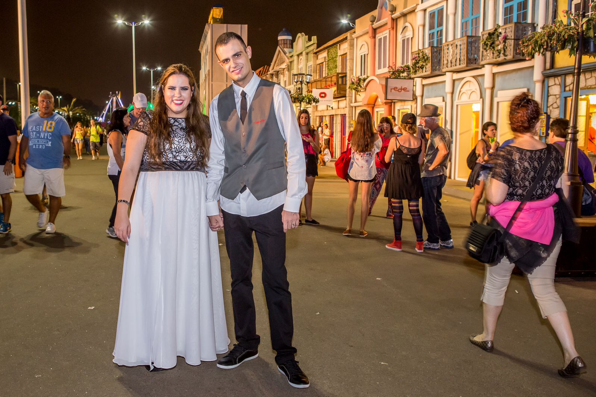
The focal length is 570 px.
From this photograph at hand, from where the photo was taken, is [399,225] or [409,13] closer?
[399,225]

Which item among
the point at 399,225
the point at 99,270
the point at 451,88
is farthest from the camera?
the point at 451,88

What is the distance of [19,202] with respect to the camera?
1241 cm

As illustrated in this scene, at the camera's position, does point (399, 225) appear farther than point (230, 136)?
Yes

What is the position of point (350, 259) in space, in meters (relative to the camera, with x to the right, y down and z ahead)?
(0.67, 0.78, 7.40)

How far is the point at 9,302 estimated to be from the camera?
5402mm

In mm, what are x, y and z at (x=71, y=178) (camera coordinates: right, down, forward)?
(-7293, -641, 18484)

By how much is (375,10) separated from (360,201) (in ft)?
62.0

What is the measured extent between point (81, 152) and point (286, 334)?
102 ft

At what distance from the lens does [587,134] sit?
49.8 ft

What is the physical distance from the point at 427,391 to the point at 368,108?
26.0m

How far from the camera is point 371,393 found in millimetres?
3572

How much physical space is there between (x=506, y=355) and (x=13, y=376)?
342 centimetres

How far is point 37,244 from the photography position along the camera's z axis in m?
8.13

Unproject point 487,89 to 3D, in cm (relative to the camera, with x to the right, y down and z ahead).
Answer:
(639, -369, 1939)

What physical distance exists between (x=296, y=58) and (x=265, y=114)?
44.2 meters

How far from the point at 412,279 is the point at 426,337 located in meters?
1.84

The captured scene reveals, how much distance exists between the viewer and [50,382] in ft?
12.0

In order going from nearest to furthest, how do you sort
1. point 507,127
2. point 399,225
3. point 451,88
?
point 399,225
point 507,127
point 451,88

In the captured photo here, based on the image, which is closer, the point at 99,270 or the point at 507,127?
the point at 99,270

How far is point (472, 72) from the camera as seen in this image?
66.7ft

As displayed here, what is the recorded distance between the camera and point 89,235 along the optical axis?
29.0 ft

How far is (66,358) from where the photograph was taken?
4055 mm
